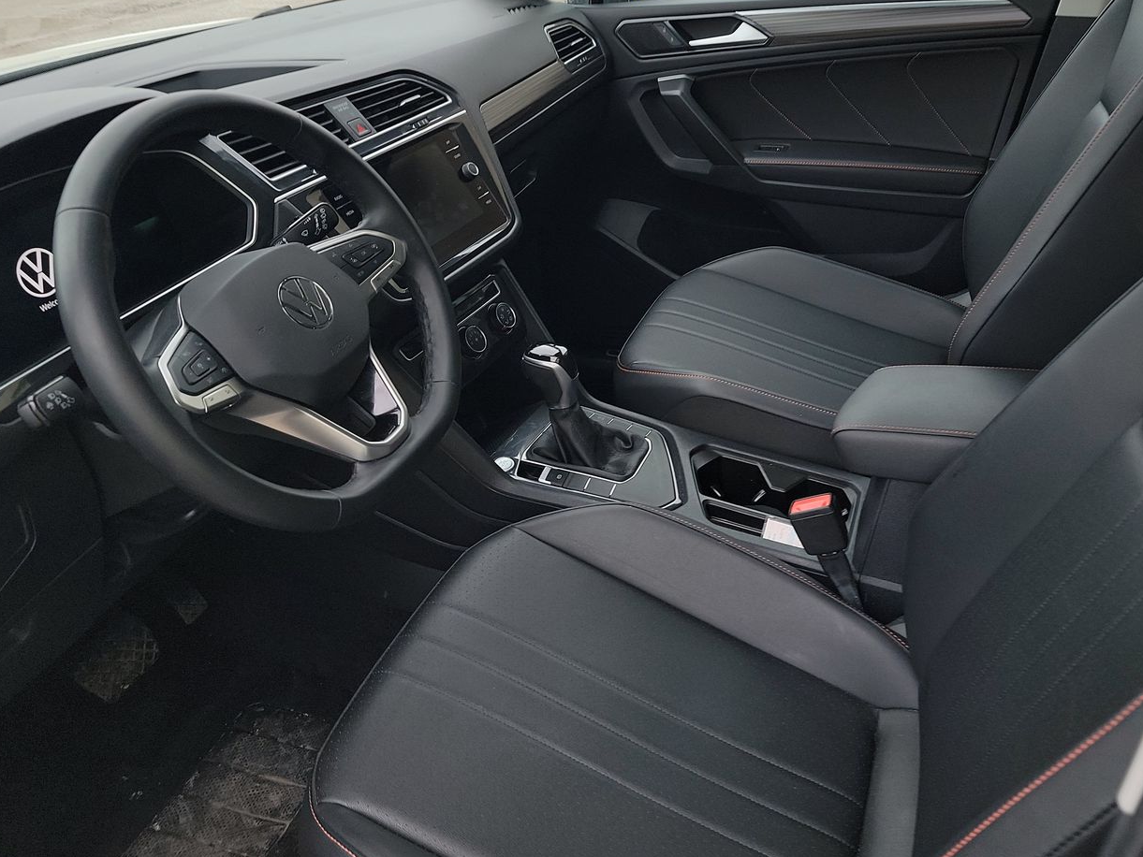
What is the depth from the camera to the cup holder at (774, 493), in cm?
118.5
